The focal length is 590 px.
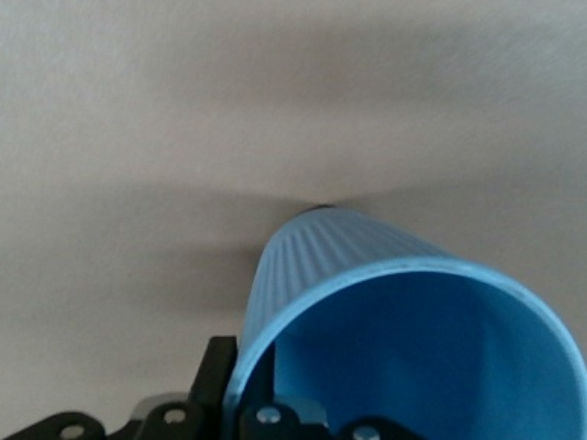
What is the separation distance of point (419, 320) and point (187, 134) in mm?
107

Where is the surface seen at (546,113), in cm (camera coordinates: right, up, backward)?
(9.9, 4.2, -23.0)

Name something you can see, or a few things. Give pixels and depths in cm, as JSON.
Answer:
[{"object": "cup", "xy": [437, 363], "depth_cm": 19.5}]

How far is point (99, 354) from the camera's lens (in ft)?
0.778

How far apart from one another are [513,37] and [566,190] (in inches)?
2.61

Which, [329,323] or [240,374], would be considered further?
[329,323]

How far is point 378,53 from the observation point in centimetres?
21.6

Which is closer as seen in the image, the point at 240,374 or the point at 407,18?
the point at 240,374

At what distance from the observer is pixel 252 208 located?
22.7 cm

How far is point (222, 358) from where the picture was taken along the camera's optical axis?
0.150 meters

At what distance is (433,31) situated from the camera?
21.6cm

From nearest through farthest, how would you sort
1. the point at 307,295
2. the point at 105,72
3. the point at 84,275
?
the point at 307,295 < the point at 105,72 < the point at 84,275

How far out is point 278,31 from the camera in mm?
210

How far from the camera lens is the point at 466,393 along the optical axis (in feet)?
0.588

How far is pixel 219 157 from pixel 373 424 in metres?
0.129

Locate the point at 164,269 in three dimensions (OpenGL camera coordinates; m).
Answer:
(-0.050, -0.019, -0.230)

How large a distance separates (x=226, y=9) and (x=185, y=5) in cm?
1.5

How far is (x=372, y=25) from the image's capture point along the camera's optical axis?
0.213m
